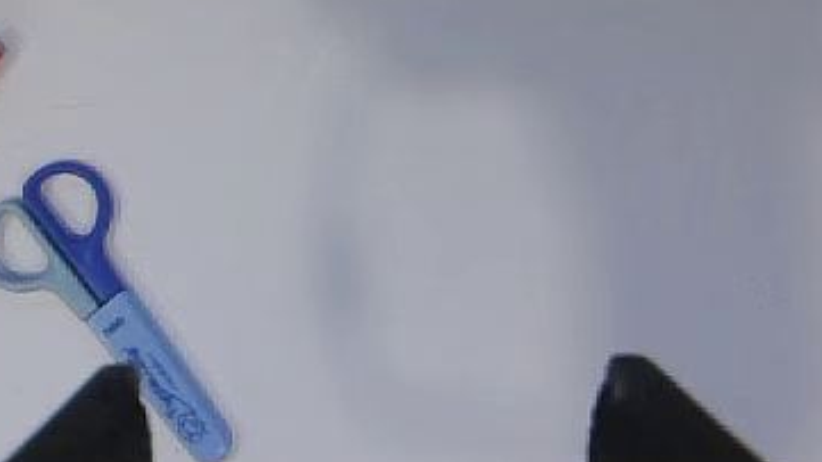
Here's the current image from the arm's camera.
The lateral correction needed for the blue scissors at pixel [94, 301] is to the left.
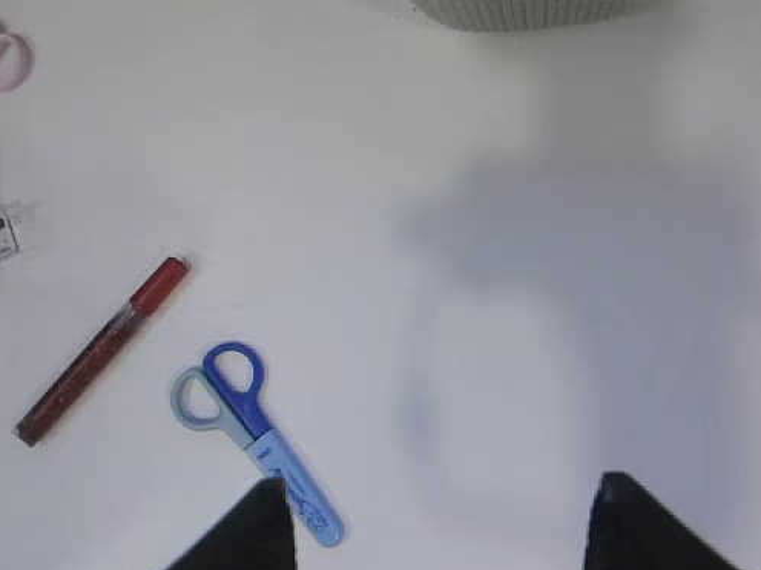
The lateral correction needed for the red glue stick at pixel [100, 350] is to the left.
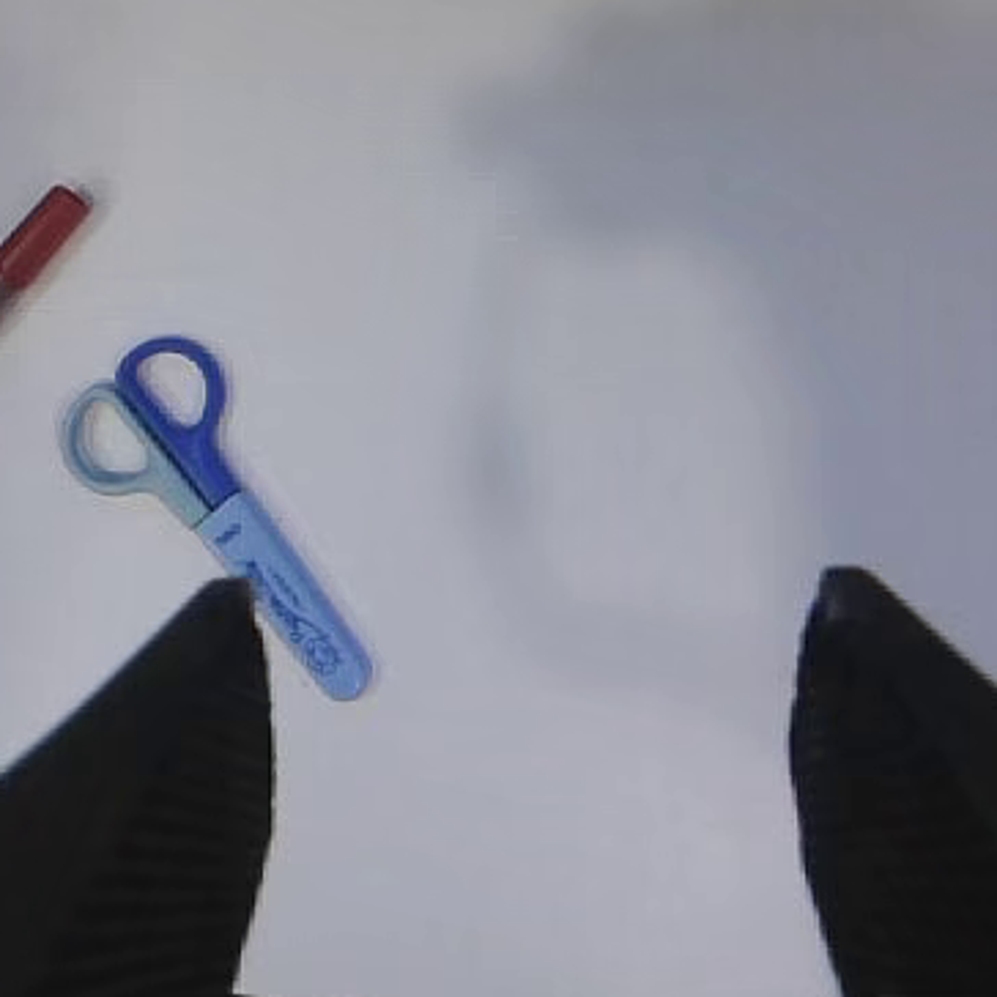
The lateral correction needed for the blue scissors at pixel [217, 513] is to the left.
